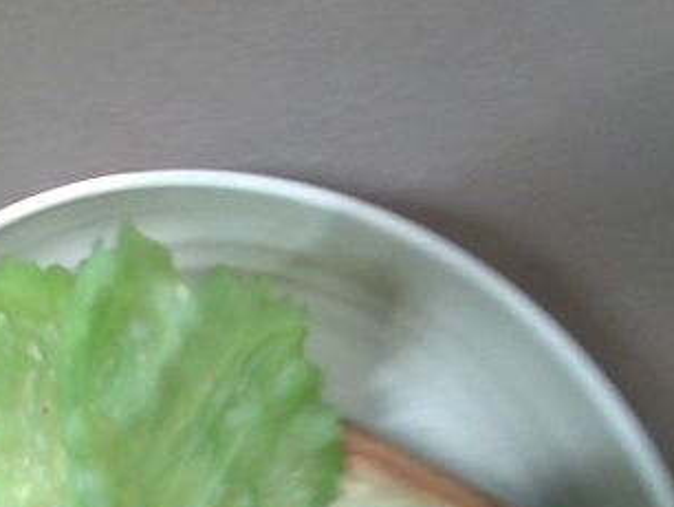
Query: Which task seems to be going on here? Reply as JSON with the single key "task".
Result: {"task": "making a sandwich"}
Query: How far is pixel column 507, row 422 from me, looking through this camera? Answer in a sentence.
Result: In camera coordinates, pixel column 507, row 422 has a depth of 0.178 m.
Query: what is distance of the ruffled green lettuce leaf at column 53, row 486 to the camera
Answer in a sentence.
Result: The distance from the camera to the ruffled green lettuce leaf at column 53, row 486 comes out to 0.115 m.
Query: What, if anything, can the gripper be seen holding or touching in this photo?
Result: Nothing; no gripper is visible
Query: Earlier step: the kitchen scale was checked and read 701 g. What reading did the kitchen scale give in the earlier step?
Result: The kitchen scale read 701 g.
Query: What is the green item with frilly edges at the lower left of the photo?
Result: A lettuce leaf
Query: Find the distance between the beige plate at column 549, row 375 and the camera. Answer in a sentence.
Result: Relative to the camera, the beige plate at column 549, row 375 sits at a depth of 0.172 m.
